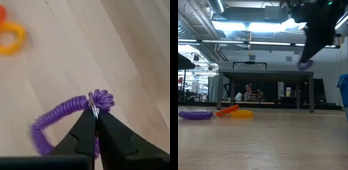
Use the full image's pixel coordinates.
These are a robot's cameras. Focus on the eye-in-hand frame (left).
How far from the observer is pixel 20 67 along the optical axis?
0.24 meters

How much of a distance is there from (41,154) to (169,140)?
0.574 ft

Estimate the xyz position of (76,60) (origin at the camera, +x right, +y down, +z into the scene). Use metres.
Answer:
(-0.012, -0.033, 0.252)

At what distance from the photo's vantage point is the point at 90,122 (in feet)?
0.28

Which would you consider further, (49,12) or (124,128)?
(49,12)

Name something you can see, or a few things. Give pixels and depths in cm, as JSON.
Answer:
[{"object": "table", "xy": [13, 99], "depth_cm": 23.5}]

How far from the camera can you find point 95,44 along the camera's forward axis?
25.9 cm

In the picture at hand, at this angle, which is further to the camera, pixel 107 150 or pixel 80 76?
pixel 80 76

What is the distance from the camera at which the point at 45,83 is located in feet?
0.80

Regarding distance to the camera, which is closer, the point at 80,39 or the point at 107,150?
the point at 107,150

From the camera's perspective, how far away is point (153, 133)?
0.845 ft

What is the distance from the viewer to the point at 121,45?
0.26 meters

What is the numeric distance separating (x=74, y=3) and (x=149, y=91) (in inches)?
6.59

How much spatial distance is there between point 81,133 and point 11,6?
24.2cm

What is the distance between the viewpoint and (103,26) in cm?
26.6

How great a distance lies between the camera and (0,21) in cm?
23.8

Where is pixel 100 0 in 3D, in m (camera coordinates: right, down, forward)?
(0.022, -0.125, 0.274)

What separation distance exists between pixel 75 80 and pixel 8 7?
137mm
